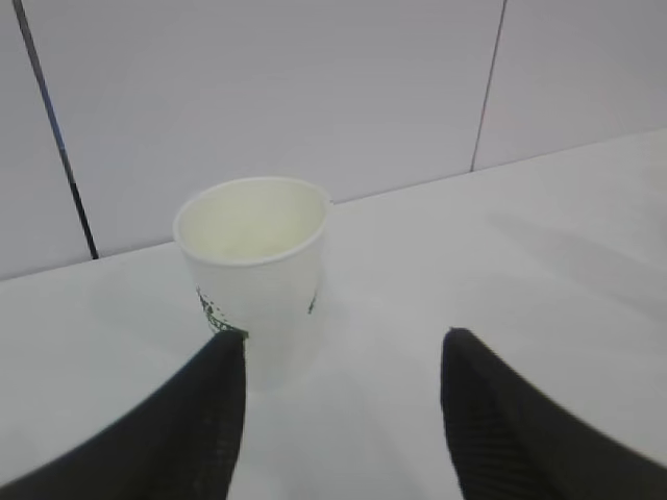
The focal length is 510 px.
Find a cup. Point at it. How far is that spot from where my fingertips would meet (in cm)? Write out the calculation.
Where the fingertips would meet: pixel (343, 368), depth ≈ 12.0 cm
Cup: pixel (248, 234), depth ≈ 33.4 cm
Forward = object depth − fingertip depth = 33.4 − 12.0 = 21.4 cm
Right of the fingertips ≈ -5.8 cm
Down from the fingertips ≈ -3.1 cm
Total distance = √(forward² + right² + down²) = √(21.4² + (-5.8)² + (-3.1)²) = 22.4 cm
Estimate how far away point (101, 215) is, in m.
0.425
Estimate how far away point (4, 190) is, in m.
0.382
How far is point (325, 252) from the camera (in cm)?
45.5
